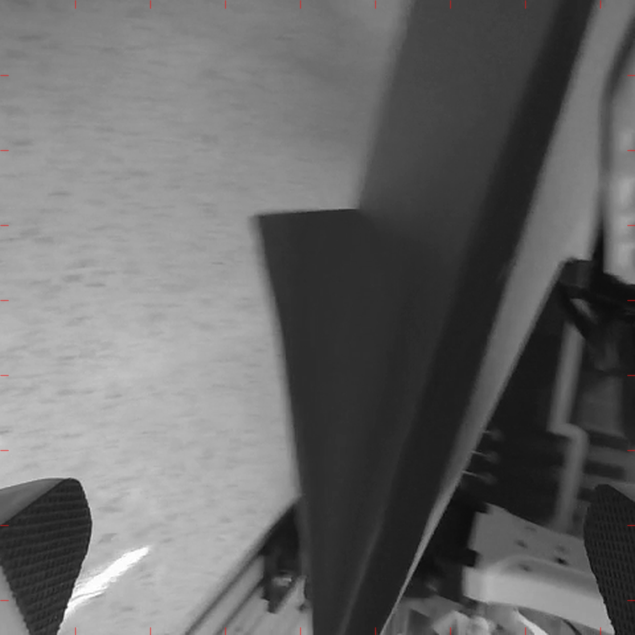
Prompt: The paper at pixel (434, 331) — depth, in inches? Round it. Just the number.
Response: 3

